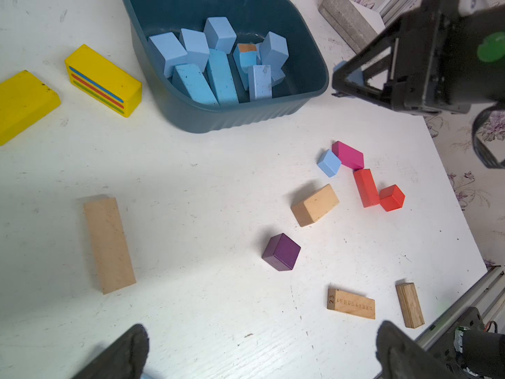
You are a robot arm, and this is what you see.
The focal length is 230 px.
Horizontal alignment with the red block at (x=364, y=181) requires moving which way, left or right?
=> Right!
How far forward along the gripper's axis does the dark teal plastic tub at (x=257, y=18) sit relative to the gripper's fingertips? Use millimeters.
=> 354mm ahead.
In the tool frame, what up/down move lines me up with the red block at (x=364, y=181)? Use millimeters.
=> The TCP, moving up or down in gripper coordinates to center on the red block at (x=364, y=181), needs to go 59mm down.
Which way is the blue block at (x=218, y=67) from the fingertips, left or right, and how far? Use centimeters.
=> Roughly 5.9cm to the left for the blue block at (x=218, y=67).
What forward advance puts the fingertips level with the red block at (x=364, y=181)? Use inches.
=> 11.9in or so.
